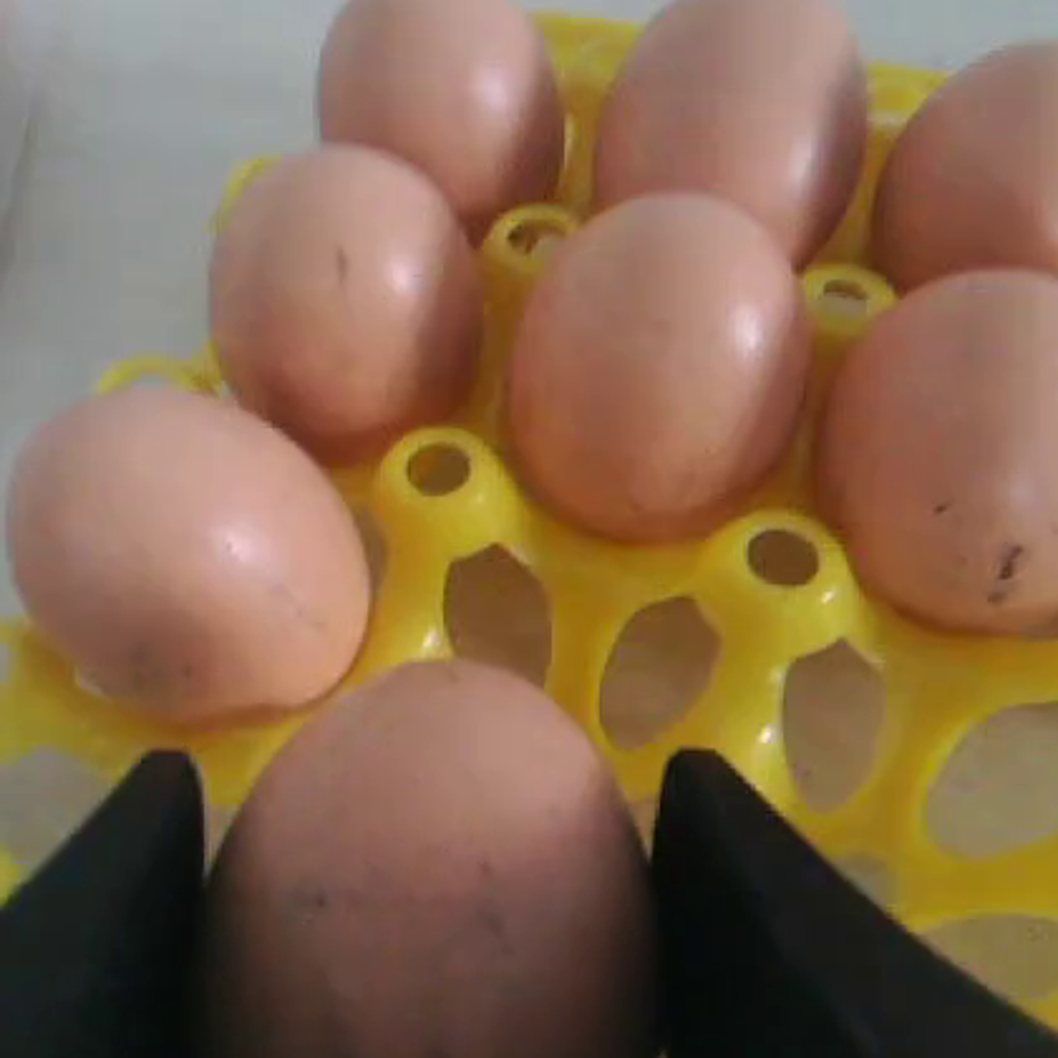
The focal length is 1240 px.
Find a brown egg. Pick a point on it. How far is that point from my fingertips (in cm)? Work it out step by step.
Where the fingertips would meet: pixel (433, 838), depth ≈ 12.0 cm
Brown egg: pixel (736, 102), depth ≈ 18.7 cm
Forward = object depth - fingertip depth = 18.7 - 12.0 = 6.7 cm
Right of the fingertips ≈ 4.5 cm
Down from the fingertips ≈ -9.3 cm
Distance = sqrt(forward^2 + right^2 + down^2) = sqrt(6.7^2 + 4.5^2 + (-9.3)^2) = 12.3 cm
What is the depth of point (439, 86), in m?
0.20
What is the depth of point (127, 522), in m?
0.16
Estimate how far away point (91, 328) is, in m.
0.26
